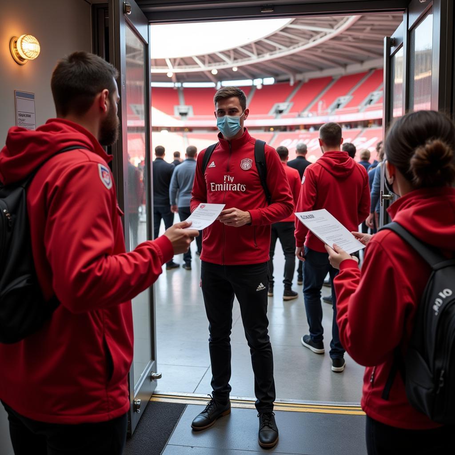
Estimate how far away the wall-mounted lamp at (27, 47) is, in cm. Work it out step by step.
Opposite edges: (23, 34), (23, 64)
Physical span ≈ 14.6 cm
Span in the image = 64 - 34 = 30 px
Focal length ≈ 440 px
Depth = focal length * physical span / span in the image = 440 * 14.6 / 30 = 214.1 cm
